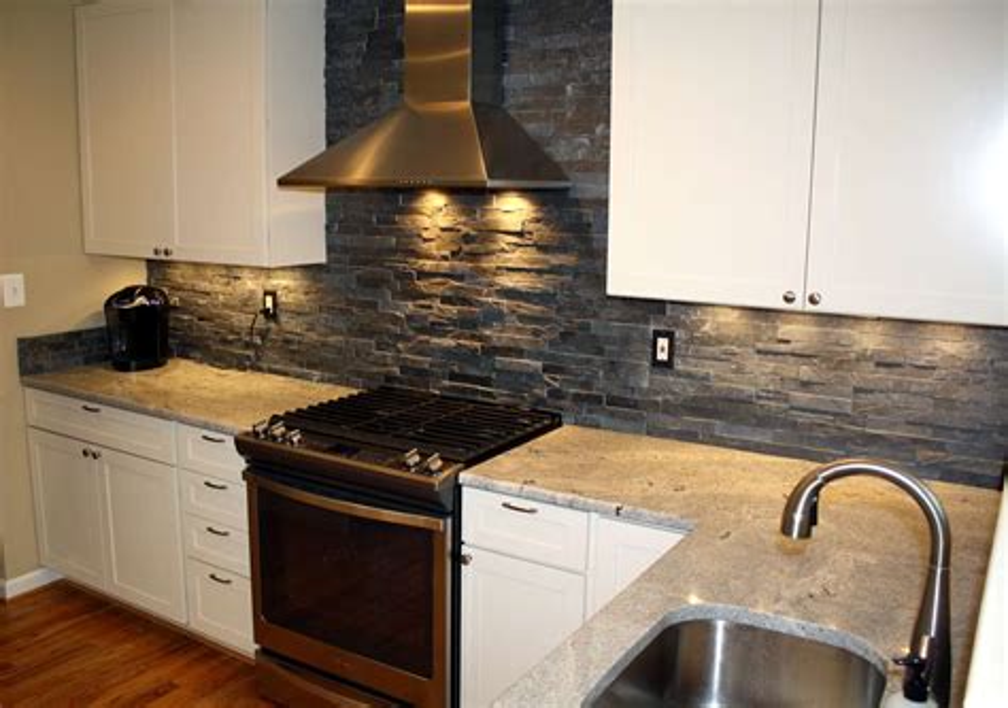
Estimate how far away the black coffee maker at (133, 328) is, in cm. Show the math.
Edges: (137, 285), (137, 370)
True size ≈ 33.7 cm
Size in pixels = 370 - 285 = 85 px
Focal length ≈ 930 px
Depth = focal length · true size / size in pixels = 930 · 33.7 / 85 = 368.7 cm
